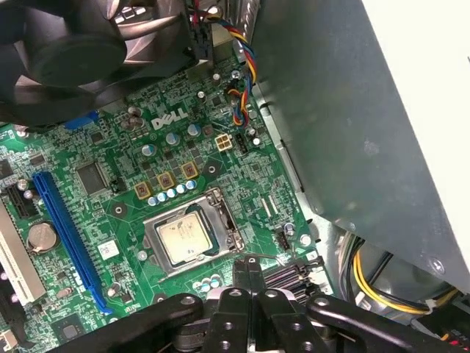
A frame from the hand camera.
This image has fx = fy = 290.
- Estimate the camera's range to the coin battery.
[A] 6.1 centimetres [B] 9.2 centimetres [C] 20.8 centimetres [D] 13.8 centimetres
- C
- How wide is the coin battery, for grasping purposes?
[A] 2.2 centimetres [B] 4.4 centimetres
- A
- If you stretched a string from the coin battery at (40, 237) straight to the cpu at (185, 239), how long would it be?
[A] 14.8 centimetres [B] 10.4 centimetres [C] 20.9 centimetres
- B
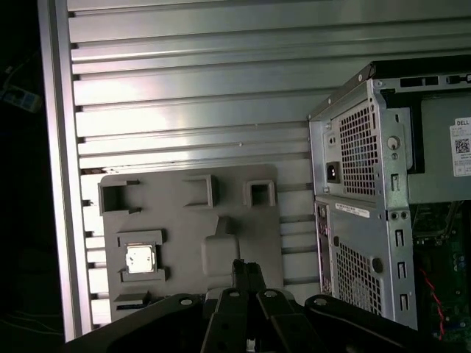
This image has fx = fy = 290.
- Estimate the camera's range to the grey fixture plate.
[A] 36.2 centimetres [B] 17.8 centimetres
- A
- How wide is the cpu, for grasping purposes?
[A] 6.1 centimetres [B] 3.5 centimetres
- B
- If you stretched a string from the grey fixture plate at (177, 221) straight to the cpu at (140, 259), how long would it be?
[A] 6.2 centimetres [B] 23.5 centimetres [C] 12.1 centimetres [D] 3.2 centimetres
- A
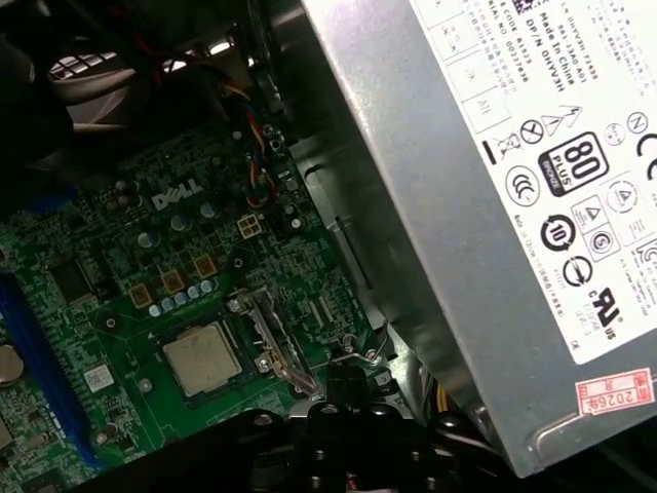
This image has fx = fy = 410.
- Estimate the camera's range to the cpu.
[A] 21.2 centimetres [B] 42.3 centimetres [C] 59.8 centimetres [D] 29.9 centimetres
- A
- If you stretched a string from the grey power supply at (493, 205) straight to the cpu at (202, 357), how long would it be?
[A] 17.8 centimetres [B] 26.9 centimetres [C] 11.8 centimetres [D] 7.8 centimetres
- A
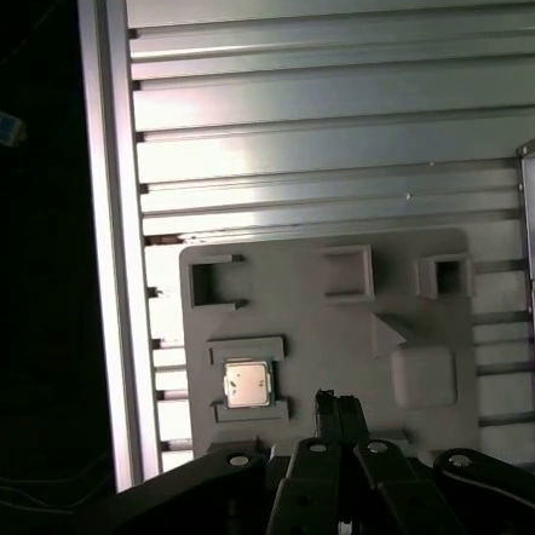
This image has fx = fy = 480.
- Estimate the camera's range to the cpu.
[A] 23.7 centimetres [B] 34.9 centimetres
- B
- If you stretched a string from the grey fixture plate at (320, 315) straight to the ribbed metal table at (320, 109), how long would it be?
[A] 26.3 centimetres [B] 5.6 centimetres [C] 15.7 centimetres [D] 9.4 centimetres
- C
